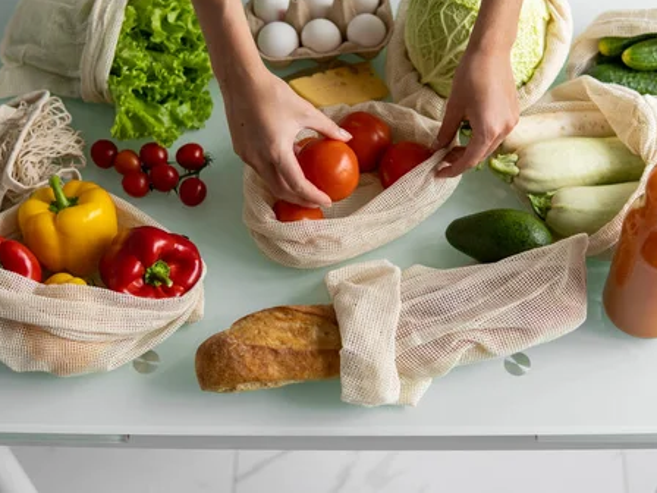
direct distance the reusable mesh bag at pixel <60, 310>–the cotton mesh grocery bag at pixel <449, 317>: 1.2 ft.
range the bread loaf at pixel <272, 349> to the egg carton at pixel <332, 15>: 1.4 ft.
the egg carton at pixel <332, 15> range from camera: 5.7 ft.
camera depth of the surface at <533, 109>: 5.5 ft.
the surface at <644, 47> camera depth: 5.5 ft.
